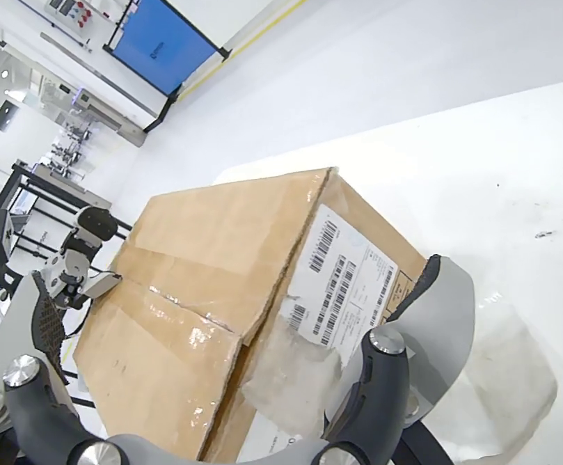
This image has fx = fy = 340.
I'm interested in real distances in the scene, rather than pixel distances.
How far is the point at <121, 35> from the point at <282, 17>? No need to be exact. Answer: around 211 cm
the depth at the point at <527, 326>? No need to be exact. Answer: around 24 cm
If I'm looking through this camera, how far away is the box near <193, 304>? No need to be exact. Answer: around 24 cm
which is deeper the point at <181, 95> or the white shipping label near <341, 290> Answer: the point at <181, 95>
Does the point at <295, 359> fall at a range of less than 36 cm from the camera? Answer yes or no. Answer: yes
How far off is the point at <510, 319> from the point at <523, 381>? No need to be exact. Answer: around 4 cm
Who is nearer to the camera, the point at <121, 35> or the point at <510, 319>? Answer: the point at <510, 319>
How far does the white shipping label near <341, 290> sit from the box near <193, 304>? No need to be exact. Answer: around 11 cm
